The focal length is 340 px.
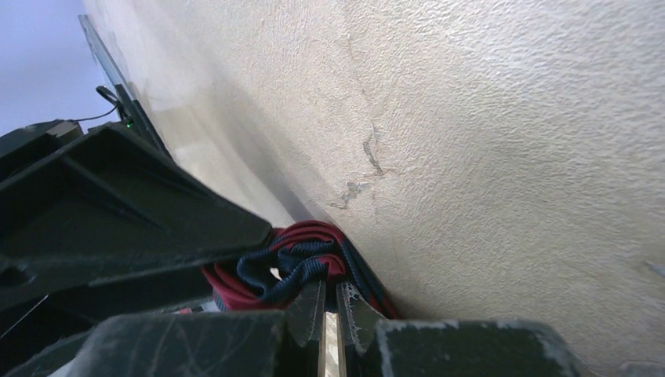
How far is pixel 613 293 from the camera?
6.6 centimetres

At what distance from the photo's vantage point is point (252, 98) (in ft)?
0.546

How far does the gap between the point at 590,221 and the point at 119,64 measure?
2.004 ft

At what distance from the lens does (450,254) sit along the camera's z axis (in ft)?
0.321

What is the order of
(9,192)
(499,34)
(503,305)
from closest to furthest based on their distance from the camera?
1. (499,34)
2. (503,305)
3. (9,192)

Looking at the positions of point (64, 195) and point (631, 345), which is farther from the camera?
point (64, 195)

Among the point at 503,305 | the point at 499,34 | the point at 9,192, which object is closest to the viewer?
the point at 499,34

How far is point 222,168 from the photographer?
0.847 ft

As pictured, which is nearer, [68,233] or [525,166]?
[525,166]

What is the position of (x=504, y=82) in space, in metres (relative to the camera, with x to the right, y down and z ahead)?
(0.033, -0.022, 0.067)

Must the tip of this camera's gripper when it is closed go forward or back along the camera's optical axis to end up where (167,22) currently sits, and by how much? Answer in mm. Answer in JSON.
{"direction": "forward", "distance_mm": 87}

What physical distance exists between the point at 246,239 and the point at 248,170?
0.086 metres

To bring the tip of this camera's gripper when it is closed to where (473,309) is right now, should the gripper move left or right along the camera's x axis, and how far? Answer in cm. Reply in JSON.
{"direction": "right", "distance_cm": 4.2}

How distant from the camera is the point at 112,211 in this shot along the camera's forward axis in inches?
5.03

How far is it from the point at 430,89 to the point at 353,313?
62mm

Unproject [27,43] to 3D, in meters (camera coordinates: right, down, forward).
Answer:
(-0.551, -0.264, 0.597)

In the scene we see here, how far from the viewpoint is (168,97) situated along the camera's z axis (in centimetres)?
31.8

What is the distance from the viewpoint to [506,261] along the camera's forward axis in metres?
0.083

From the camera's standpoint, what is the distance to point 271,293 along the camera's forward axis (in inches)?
5.04

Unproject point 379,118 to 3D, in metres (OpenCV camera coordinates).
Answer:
(0.012, -0.022, 0.100)

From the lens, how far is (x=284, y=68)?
132mm

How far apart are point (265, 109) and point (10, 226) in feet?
0.335

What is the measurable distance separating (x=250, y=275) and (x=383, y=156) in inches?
2.80

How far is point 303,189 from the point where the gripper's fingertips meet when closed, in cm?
4.2

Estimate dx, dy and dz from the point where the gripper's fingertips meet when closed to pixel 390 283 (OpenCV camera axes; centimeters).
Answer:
(2.2, -0.2, -1.7)

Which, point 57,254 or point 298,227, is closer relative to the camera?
point 57,254
